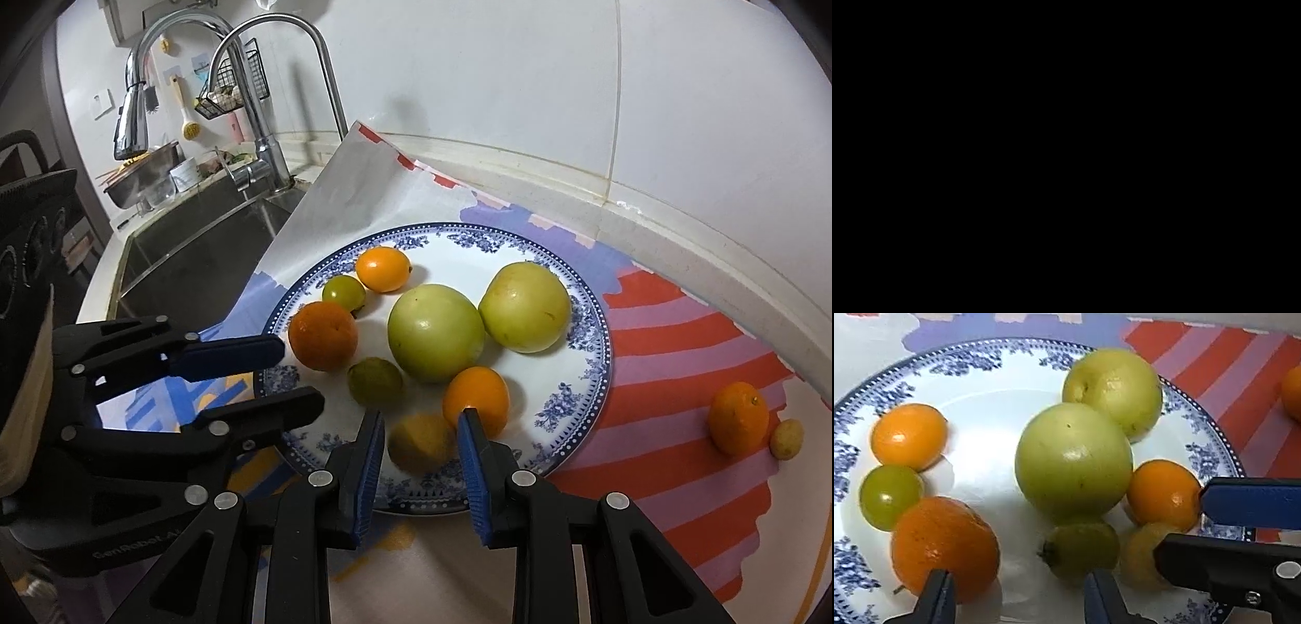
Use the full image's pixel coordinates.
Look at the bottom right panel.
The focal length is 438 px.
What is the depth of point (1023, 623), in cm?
15.7
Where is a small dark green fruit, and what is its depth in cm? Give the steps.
Pixel: (1082, 549)
Endpoints: (1044, 561), (1117, 535)
Size in the image = sqrt((1117 - 1044)**2 + (561 - 535)**2) = 77 px
Physical size ~ 2.9 cm
Depth = focal length * physical size / size in the image = 438 * 2.9 / 77 = 16.5 cm
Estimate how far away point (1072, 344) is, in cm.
27.4
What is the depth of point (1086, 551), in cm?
15.6
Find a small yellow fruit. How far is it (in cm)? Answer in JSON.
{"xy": [1143, 553], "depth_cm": 16.1}
